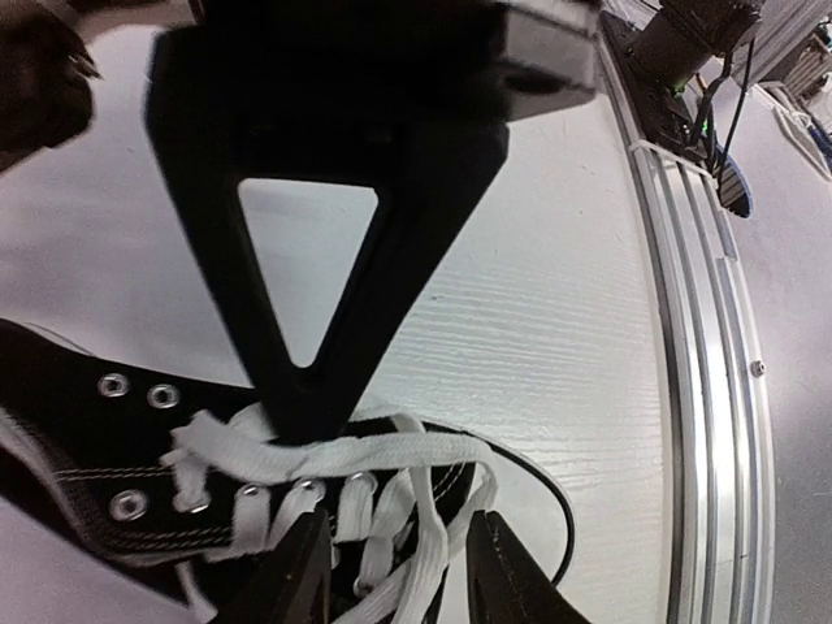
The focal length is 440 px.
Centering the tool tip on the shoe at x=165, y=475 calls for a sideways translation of 7 centimeters left.
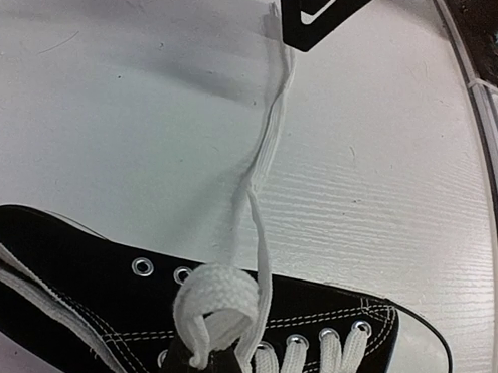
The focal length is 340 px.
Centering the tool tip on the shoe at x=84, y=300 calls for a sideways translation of 5 centimeters left.
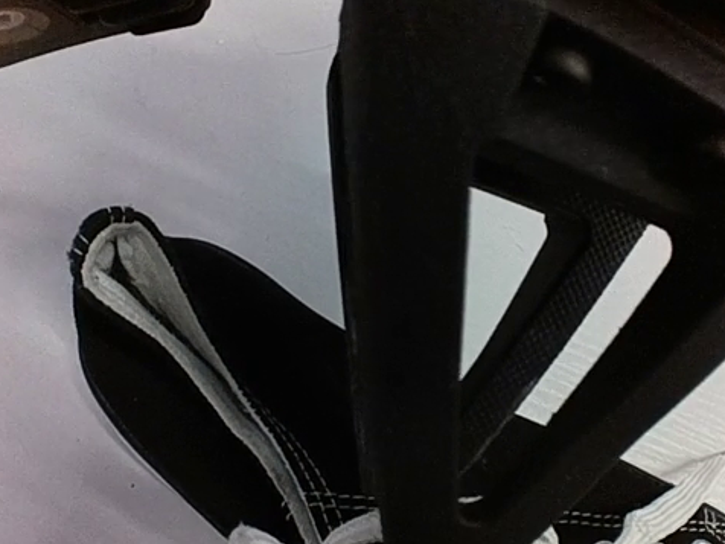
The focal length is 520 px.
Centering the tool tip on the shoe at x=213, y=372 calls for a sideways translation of 5 centimeters left.
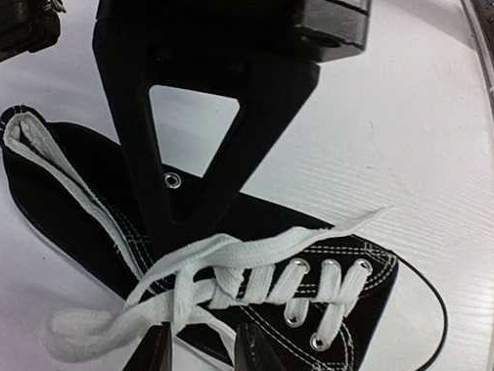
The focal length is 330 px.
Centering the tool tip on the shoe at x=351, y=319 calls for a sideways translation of 6 centimeters right.
